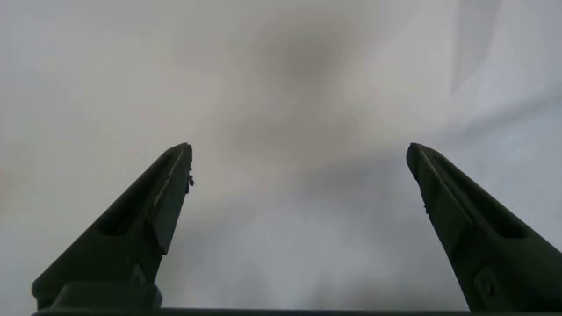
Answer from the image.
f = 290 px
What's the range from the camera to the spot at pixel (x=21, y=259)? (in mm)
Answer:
599 millimetres
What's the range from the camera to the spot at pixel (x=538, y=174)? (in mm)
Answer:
522 millimetres
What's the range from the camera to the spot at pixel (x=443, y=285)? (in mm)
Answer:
565 millimetres
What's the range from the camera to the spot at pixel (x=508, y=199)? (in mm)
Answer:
538 millimetres
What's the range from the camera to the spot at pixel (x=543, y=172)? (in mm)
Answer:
519 millimetres
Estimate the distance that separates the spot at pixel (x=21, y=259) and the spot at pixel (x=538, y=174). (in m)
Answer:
1.02 metres
